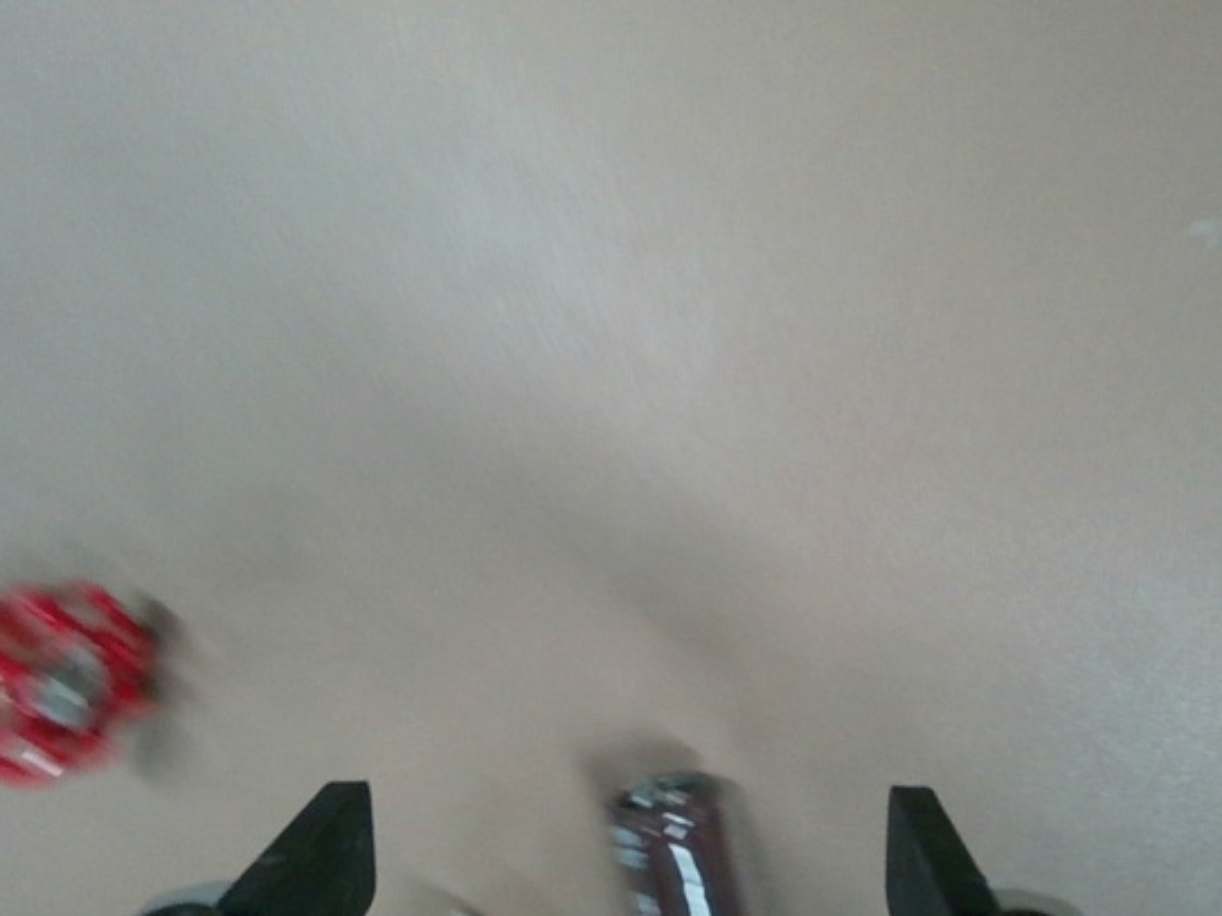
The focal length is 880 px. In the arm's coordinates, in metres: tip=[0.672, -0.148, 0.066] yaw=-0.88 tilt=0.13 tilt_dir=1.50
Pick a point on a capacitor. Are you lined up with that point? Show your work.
Capacitor: at (689, 899)
Going straight down, the gripper lands at: (672, 734)
Gap right in the picture ≈ 0.006 m
Gap up in the picture ≈ -0.034 m
Picture right, in the arm's axes = (cos(yaw), sin(yaw)) = (cos(-0.88), sin(-0.88)) = (0.637, -0.771)
Picture up, in the arm's axes = (-sin(yaw), cos(yaw)) = (0.771, 0.637)
Move = gap right × picture right + gap up × picture up = 0.006 × (0.637, -0.771) + (-0.034) × (0.771, 0.637) = (-0.022, -0.026) m
Goal = tip + move = (0.672, -0.148) + (-0.022, -0.026) = (0.650, -0.174) m
Distance to move = √((-0.022)² + (-0.026)²) = 0.034 m
Lined up (within 0.02 m)? 0.034 ≥ 0.02, so no
